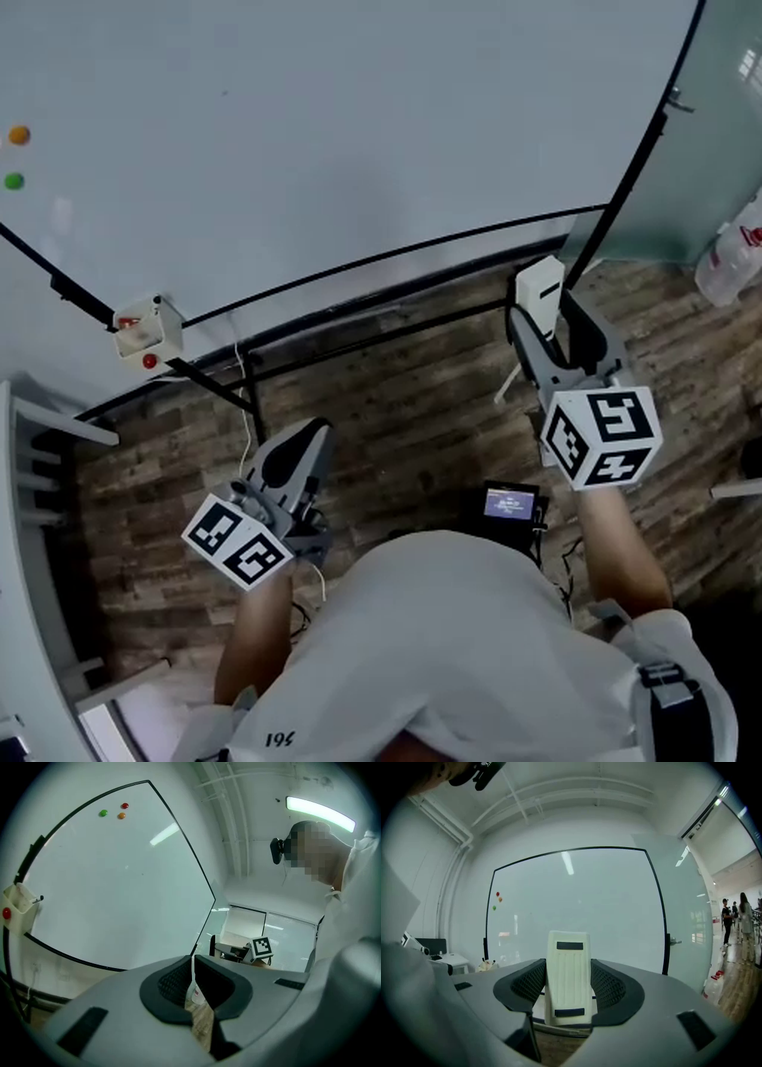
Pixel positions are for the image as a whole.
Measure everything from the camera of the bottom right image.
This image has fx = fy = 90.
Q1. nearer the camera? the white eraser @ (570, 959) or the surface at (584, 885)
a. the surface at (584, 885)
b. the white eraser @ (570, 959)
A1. b. the white eraser @ (570, 959)

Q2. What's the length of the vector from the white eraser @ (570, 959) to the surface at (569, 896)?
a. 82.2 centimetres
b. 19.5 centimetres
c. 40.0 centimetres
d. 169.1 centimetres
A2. c. 40.0 centimetres

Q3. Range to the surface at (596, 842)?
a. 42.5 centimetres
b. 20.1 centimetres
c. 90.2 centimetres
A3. c. 90.2 centimetres

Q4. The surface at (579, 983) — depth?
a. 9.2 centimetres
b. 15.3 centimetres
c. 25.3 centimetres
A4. a. 9.2 centimetres

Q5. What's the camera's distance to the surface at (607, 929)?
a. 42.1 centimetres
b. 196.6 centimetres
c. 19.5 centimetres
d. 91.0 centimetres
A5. a. 42.1 centimetres

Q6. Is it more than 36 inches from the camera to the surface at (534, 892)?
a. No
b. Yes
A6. a. No

